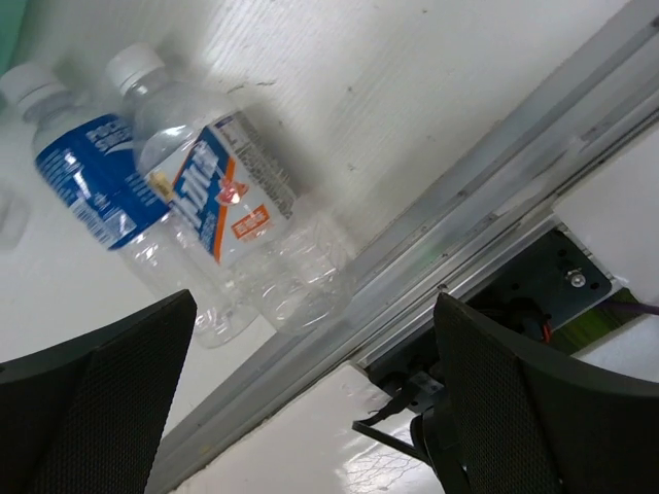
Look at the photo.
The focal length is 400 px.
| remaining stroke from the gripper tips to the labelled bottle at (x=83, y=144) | 11.3cm |
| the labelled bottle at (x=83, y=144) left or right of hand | left |
